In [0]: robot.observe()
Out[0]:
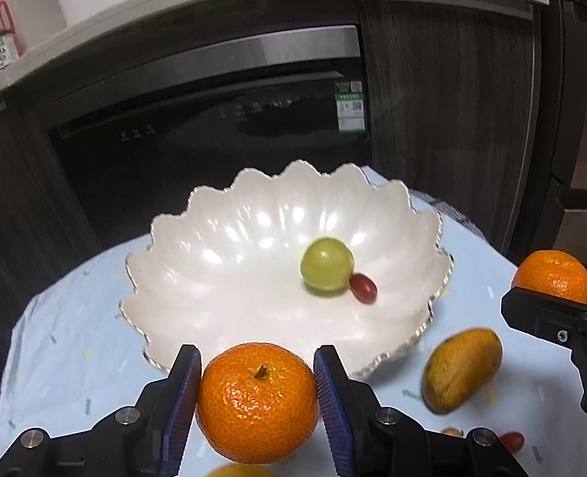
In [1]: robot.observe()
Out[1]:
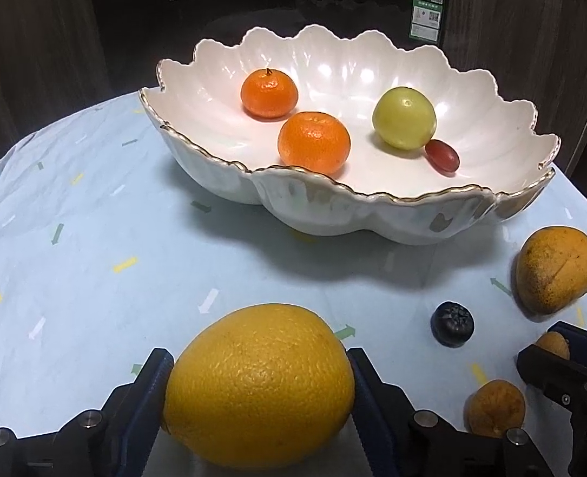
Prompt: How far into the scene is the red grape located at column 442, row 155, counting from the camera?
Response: 0.223 m.

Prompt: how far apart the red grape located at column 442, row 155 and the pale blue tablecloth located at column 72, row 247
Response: 0.259 m.

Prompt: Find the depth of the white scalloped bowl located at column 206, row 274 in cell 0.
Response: 0.339 m.

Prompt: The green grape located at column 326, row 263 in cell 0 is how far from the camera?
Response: 0.286 m.

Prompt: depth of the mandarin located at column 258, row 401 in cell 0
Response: 0.095 m.

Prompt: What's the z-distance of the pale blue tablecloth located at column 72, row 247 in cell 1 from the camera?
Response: 0.171 m.

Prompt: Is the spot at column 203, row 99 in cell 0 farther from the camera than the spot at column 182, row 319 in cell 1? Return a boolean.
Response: True

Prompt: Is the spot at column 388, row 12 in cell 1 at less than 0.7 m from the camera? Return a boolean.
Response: True

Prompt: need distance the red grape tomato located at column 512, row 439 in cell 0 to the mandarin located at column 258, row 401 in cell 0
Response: 0.200 m.

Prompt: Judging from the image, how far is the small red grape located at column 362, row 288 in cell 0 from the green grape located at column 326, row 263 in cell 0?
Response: 0.041 m.

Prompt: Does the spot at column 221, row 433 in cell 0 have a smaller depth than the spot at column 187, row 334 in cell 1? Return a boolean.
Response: True

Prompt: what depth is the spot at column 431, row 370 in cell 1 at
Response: 0.133 m.

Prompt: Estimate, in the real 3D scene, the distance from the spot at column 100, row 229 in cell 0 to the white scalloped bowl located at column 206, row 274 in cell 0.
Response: 0.468 m.

